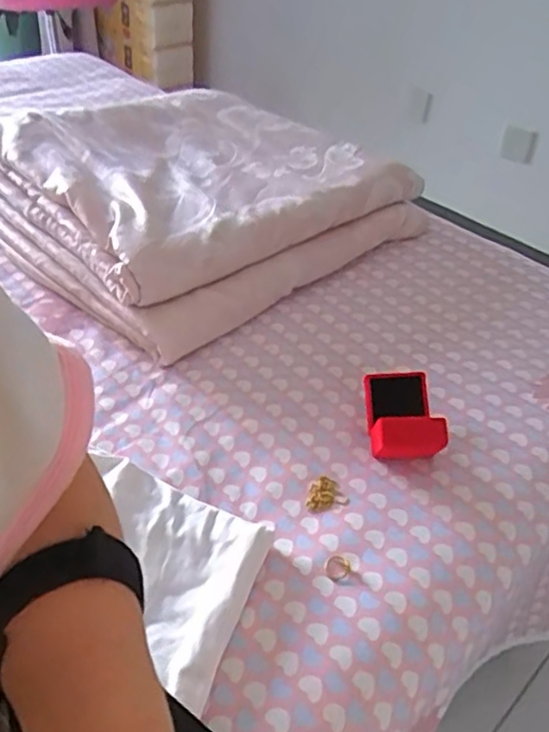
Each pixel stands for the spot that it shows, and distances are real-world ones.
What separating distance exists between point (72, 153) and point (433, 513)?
2.215 feet

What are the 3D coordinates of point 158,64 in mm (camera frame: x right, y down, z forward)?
(-371, -964, 2016)

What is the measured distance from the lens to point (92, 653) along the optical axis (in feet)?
0.809

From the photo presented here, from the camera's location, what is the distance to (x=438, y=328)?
0.790 m

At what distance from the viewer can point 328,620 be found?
50.1 cm

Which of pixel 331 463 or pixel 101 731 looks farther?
pixel 331 463

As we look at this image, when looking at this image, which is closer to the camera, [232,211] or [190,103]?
[232,211]

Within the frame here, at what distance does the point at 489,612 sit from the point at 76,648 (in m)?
0.395

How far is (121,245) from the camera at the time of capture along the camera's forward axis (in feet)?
2.287

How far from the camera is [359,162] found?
890 mm

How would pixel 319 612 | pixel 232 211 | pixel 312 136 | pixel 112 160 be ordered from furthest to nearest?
pixel 312 136
pixel 112 160
pixel 232 211
pixel 319 612

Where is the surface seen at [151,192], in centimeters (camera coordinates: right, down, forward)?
(-15.6, -22.1, 80.7)

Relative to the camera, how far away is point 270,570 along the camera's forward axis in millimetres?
536

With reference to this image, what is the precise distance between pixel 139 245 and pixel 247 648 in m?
0.421

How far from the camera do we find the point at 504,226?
6.135 feet

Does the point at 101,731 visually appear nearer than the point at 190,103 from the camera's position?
Yes

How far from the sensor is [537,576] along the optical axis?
81.7 centimetres

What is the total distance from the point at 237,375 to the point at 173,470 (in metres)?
0.141

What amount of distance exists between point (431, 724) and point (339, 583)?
132 mm

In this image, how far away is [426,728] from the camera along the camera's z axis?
0.520 metres

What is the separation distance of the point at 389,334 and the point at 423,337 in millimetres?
41

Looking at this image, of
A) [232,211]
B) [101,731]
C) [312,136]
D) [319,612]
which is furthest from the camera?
[312,136]

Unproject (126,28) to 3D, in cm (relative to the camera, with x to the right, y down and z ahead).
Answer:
(-47.1, -107.4, 200.7)
